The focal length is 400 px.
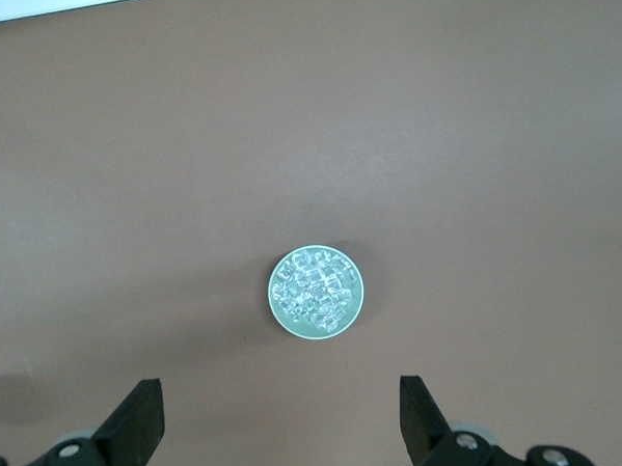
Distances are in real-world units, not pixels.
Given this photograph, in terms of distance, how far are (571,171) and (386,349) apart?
39.1 cm

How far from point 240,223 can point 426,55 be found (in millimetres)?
373

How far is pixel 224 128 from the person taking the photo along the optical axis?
0.597 meters

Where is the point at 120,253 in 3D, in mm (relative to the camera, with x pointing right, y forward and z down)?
(-288, 604, 31)

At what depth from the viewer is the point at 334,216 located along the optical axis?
60.7 centimetres

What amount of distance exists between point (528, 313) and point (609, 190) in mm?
225

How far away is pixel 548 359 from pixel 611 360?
100mm

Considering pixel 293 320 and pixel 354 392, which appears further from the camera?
pixel 354 392

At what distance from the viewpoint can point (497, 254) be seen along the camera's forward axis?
2.016 feet

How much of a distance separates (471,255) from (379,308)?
0.163 m

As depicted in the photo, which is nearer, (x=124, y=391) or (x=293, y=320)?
(x=293, y=320)

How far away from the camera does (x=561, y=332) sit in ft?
2.045

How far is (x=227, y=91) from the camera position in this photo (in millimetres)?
594

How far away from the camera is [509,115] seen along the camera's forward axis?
603 millimetres

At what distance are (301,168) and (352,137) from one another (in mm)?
89

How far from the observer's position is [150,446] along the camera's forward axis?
5.35 inches

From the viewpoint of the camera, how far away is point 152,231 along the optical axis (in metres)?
0.604

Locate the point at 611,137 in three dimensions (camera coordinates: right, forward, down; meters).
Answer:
(0.455, 0.608, -0.145)

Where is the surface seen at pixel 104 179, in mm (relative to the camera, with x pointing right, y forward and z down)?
(-310, 598, -81)

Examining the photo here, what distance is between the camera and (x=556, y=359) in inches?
24.62
